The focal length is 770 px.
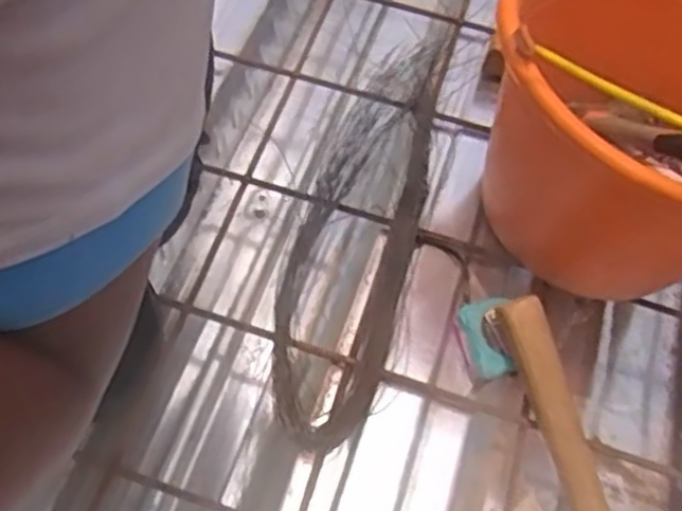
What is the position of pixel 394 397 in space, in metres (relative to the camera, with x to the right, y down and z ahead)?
(0.044, 0.119, 0.652)

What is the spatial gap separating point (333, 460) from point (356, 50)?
0.516 meters

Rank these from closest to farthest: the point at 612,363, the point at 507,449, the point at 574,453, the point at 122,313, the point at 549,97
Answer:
the point at 122,313 < the point at 549,97 < the point at 574,453 < the point at 507,449 < the point at 612,363

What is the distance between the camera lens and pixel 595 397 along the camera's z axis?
748 mm

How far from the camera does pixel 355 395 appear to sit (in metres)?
0.650

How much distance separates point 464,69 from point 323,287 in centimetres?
29.3

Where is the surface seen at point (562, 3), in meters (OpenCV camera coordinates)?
(0.209, -0.239, 0.749)

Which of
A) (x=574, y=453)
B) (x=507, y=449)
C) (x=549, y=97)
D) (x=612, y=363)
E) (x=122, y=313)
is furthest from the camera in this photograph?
(x=612, y=363)

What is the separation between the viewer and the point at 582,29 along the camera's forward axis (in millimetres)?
749

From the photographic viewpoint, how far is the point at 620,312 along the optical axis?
31.73 inches

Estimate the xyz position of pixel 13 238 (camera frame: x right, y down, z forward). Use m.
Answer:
(-0.075, -0.004, 0.171)

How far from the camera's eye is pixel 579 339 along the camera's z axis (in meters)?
0.773

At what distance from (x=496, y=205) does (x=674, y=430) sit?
0.259 meters

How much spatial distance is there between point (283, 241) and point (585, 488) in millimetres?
359

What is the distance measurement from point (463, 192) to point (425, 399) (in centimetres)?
23.5

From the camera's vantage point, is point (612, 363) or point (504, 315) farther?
point (612, 363)

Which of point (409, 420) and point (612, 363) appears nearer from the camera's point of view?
point (409, 420)

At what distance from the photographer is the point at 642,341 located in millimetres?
793

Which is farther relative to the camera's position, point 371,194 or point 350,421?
point 371,194

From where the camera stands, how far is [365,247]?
2.517ft

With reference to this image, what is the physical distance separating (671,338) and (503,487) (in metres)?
0.242

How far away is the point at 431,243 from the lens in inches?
29.14

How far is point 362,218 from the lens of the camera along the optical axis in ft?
2.575
